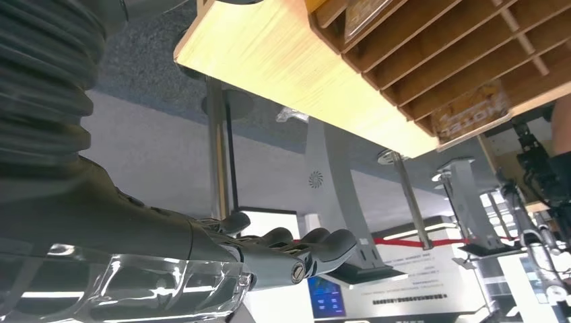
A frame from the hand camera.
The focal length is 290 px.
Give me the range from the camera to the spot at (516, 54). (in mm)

219 mm

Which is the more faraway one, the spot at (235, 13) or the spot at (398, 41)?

the spot at (235, 13)

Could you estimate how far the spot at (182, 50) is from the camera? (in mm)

309 mm

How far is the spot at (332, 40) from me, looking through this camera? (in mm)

233 mm

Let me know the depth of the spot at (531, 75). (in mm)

232 mm

